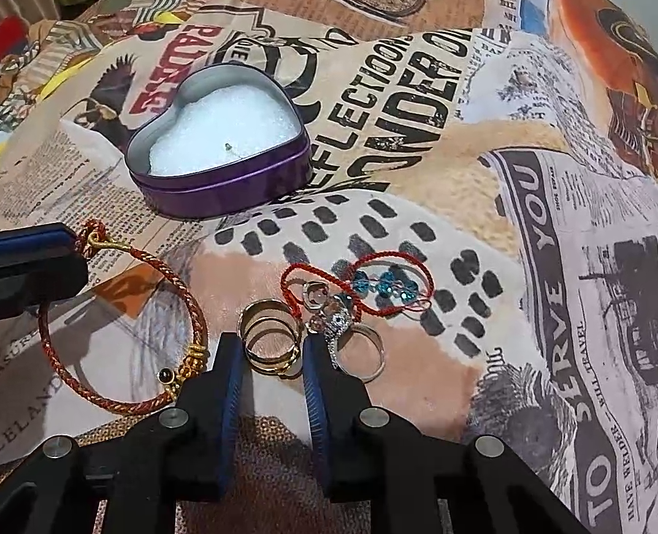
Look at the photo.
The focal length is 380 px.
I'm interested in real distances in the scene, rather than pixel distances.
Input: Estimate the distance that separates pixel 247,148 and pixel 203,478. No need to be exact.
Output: Approximately 17 centimetres
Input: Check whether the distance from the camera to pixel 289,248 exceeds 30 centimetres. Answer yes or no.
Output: No
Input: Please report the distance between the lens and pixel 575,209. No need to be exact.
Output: Approximately 17 centimetres
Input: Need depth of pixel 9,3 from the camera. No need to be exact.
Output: Approximately 88 centimetres
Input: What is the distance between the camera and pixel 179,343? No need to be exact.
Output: Approximately 12 centimetres
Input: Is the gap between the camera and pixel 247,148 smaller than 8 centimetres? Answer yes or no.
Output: No
